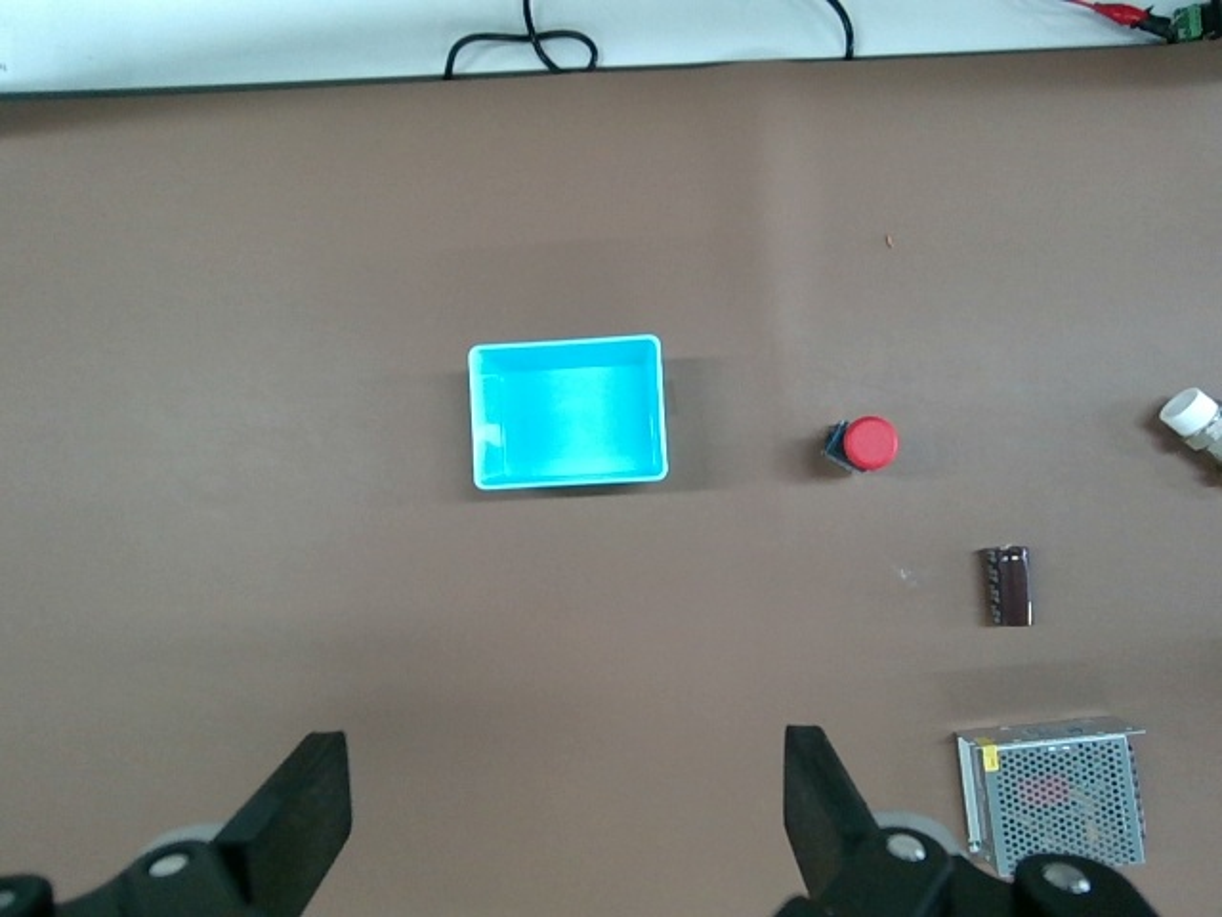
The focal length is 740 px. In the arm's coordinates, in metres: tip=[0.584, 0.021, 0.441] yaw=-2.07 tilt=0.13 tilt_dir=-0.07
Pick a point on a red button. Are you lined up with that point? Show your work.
Red button: at (871, 440)
Spot straight below the gripper: (637, 558)
Gap right in the picture ≈ 0.173 m
Gap up in the picture ≈ 0.088 m
Picture right, in the arm's axes = (cos(yaw), sin(yaw)) = (cos(-2.07), sin(-2.07)) = (-0.479, -0.878)
Picture up, in the arm's axes = (-sin(yaw), cos(yaw)) = (0.878, -0.479)
Move = gap right × picture right + gap up × picture up = 0.173 × (-0.479, -0.878) + 0.088 × (0.878, -0.479) = (-0.006, -0.194) m
Target = tip + move = (0.584, 0.021) + (-0.006, -0.194) = (0.578, -0.173) m
Length of the move = √((-0.006)² + (-0.194)²) = 0.194 m
Lined up (within 0.02 m)? 0.194 ≥ 0.02, so no
